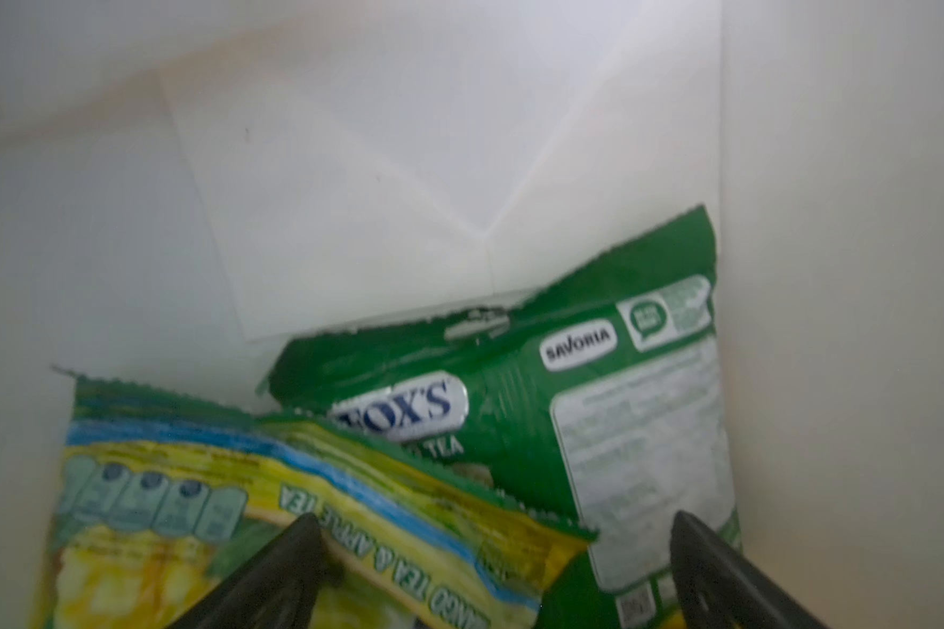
To get the yellow pack at (190, 478) centred in the shot as soon as possible, should the camera turn left or right? Return JSON.
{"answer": "left"}
Quick one: tapping the yellow pack at (190, 478) to move it farther from the green pack at (563, 396). left or right side, as seen in the image? Return JSON.
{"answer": "right"}
